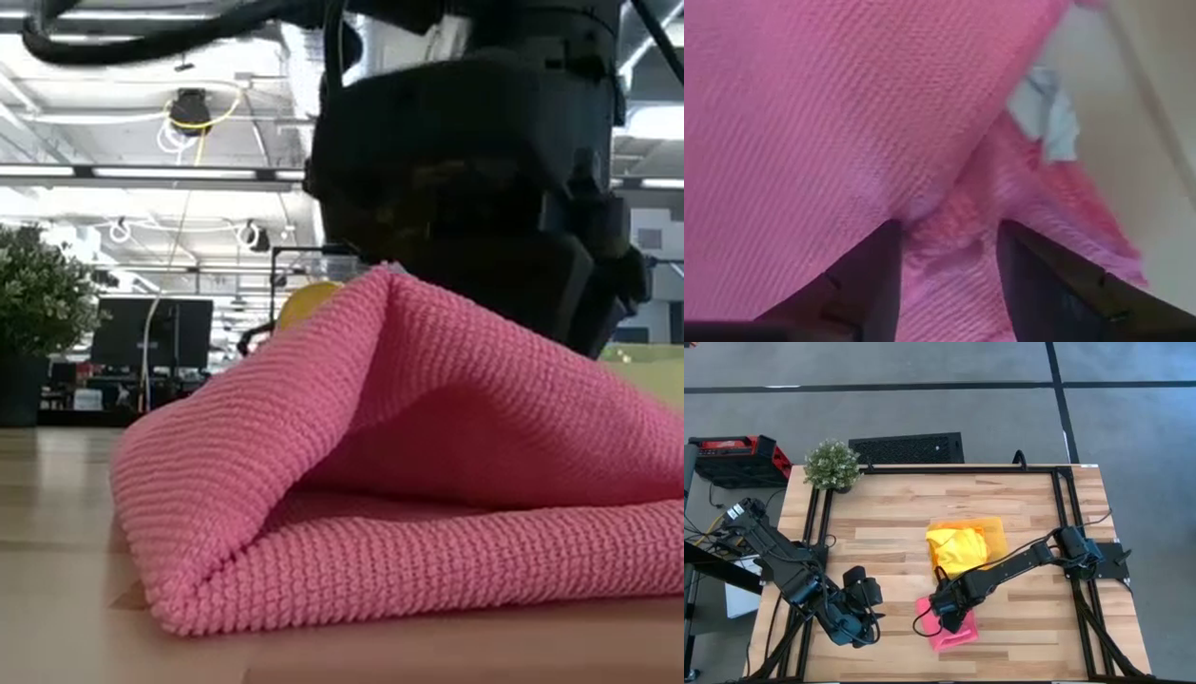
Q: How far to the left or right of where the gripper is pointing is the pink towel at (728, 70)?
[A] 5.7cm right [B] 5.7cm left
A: B
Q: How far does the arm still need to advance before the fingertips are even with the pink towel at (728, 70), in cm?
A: 1.3cm
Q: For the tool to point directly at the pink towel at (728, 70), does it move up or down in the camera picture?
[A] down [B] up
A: B
